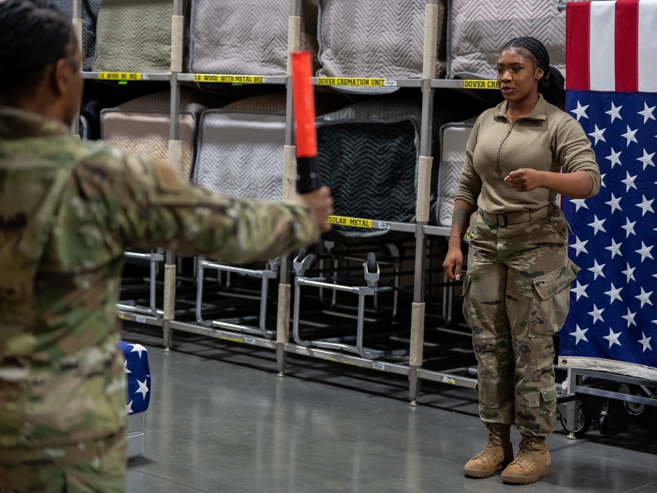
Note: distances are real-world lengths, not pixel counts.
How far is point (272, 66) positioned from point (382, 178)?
115 cm

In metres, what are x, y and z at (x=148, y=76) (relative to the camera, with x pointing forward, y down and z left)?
(7.01, -1.18, 1.24)

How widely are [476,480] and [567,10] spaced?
2.22 metres

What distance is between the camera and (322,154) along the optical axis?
6.07m

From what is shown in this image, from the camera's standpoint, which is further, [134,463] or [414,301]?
[414,301]

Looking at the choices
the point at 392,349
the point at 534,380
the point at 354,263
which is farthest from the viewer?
the point at 354,263

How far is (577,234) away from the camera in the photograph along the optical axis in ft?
15.9

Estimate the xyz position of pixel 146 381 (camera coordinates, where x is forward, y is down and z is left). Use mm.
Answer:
(4420, 587, 793)

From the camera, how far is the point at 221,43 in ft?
21.8

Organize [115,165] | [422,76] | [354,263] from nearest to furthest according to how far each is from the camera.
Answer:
[115,165], [422,76], [354,263]

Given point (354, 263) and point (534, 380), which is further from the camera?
point (354, 263)

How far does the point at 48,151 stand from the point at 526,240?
275 cm

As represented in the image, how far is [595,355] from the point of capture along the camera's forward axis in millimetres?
4870

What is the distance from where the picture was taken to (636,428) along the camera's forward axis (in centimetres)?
522

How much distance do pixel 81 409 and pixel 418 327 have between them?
157 inches

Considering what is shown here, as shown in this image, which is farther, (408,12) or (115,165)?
(408,12)

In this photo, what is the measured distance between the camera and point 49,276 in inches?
68.0

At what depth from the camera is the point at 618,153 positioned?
4702 mm

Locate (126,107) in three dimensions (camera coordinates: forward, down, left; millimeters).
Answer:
(7409, -1016, 1476)

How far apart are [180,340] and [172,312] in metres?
0.55

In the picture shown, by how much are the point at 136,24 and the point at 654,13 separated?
384 centimetres

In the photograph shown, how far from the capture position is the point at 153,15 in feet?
23.1

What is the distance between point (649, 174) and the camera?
4.63 metres
